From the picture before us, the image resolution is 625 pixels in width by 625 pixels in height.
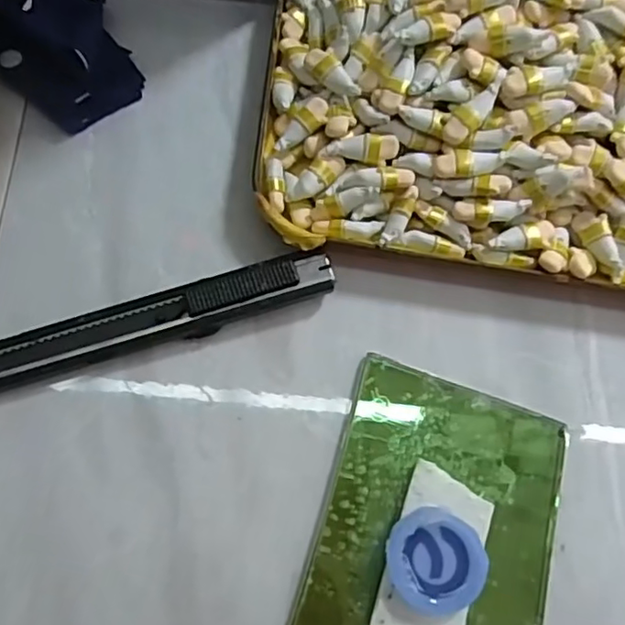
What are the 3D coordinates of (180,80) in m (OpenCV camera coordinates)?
(-0.048, -0.084, 0.210)

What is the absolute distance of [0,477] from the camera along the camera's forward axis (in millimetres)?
168

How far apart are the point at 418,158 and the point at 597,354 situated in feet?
0.281

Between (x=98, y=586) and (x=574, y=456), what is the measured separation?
0.148 m

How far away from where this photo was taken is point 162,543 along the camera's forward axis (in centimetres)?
16.8

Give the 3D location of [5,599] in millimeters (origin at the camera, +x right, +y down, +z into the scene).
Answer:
(-88, 82, 158)

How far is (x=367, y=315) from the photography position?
19.4 centimetres

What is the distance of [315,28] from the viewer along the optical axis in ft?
0.674

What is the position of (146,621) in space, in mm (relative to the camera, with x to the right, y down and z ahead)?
(-47, 88, 161)

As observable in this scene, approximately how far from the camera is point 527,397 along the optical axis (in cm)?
19.1

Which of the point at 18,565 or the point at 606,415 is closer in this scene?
the point at 18,565

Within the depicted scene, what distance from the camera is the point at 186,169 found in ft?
0.654

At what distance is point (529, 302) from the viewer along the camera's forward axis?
0.662 ft

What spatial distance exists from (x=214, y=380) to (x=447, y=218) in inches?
3.49

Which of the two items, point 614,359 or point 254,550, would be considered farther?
point 614,359

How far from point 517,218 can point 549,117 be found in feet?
0.102

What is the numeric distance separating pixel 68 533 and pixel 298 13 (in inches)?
7.39

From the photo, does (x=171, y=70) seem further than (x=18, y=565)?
Yes

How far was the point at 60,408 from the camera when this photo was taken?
17.4cm

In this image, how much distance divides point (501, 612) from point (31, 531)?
137 mm

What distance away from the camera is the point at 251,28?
0.722 feet
